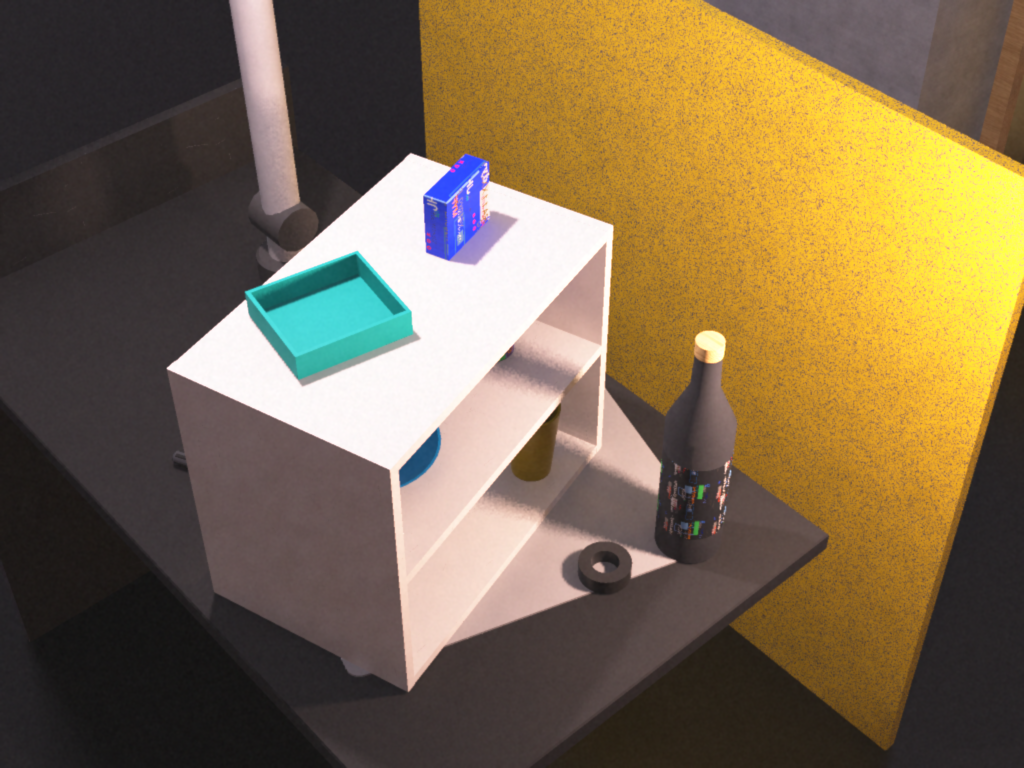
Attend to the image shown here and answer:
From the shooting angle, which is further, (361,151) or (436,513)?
(361,151)

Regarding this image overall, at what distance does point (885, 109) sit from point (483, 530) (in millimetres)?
669

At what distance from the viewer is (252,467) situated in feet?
4.90

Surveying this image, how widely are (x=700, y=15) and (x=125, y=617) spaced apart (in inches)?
54.41

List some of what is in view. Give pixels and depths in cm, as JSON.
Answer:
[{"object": "bottle", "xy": [696, 460], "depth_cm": 161.4}, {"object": "tray", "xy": [329, 314], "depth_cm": 152.2}]

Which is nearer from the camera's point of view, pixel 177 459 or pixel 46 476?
pixel 177 459

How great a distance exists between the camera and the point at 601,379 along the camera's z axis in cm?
177.4

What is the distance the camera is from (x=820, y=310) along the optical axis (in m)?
2.01

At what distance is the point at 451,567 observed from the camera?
1.71 m

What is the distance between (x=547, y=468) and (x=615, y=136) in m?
0.59

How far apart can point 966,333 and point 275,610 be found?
2.861 ft

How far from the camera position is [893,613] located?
2.19 metres

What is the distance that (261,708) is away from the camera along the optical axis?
2.43 m

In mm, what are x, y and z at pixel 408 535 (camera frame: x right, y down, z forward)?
(-103, 151, 1528)

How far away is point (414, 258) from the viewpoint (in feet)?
5.22

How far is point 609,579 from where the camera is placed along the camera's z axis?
66.34 inches

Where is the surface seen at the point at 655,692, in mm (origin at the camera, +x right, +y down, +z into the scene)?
(229, 493, 2449)
